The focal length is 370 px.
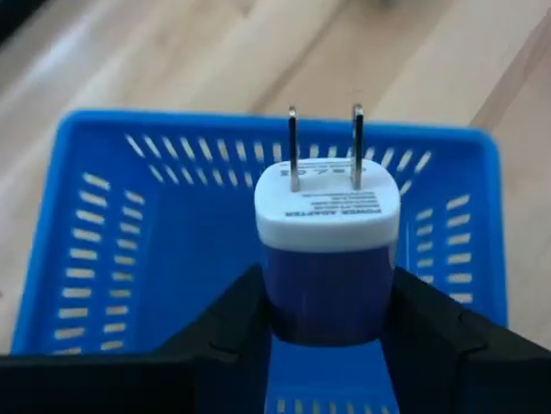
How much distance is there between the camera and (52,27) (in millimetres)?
205

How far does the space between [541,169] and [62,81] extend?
0.808ft

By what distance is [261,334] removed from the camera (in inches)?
3.00

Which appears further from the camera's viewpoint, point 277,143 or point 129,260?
point 129,260

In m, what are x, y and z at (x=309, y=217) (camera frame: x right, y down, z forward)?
(0.007, 0.002, 0.073)

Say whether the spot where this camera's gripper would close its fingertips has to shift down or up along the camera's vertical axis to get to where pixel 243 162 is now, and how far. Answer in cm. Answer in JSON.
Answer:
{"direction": "up", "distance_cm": 3.8}

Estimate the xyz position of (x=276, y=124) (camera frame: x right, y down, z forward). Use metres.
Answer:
(0.000, -0.028, 0.125)

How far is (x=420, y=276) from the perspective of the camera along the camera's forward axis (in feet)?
0.514

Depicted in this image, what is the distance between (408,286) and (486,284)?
0.052 meters

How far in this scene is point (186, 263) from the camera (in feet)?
0.571

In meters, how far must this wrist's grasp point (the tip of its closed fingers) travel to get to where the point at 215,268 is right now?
0.078

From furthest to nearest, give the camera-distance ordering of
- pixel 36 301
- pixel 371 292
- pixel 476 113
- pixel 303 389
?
1. pixel 476 113
2. pixel 303 389
3. pixel 36 301
4. pixel 371 292

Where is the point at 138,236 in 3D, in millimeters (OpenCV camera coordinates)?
(-62, 13, 171)

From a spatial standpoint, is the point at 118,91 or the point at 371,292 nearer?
the point at 371,292

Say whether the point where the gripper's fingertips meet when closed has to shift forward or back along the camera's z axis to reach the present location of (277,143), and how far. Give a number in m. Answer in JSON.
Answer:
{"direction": "forward", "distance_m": 0.026}

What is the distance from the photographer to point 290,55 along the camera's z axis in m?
0.195

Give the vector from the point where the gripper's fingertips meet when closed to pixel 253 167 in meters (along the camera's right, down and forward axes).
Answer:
(-0.024, -0.036, 0.046)

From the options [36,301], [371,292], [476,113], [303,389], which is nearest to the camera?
[371,292]

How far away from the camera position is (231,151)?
0.143 meters

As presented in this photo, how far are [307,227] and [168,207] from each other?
12.0 cm

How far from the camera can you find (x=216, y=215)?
177 mm

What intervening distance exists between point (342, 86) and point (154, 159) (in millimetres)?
101

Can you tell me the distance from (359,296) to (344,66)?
149 millimetres

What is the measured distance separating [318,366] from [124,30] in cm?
19.7

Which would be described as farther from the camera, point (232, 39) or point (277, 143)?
point (232, 39)

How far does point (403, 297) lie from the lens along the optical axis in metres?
0.081

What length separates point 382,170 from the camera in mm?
84
